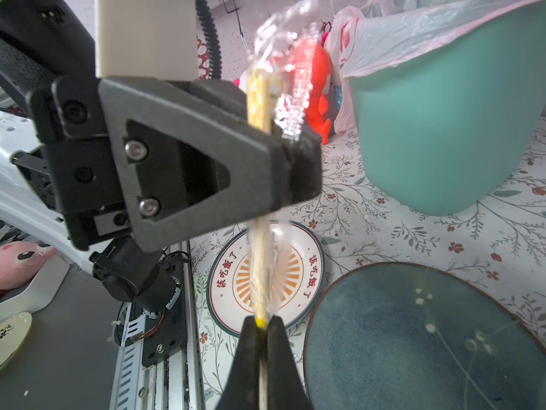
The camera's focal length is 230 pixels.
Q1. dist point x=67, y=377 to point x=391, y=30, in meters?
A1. The distance is about 0.652 m.

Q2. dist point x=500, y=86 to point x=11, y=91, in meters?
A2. The distance is about 0.410 m.

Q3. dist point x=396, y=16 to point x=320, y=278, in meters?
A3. The distance is about 0.296 m.

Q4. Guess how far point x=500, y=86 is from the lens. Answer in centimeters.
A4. Roughly 23.8 cm.

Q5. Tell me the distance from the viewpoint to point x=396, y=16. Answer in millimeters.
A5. Its depth is about 233 mm.

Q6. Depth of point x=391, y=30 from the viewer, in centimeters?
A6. 23.8 cm, roughly.

